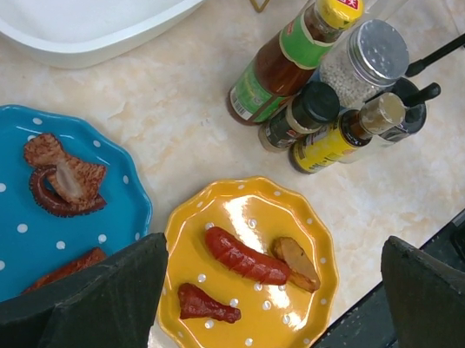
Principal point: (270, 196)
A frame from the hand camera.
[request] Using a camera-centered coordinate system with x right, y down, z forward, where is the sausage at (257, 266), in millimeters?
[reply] (-12, 67, 360)
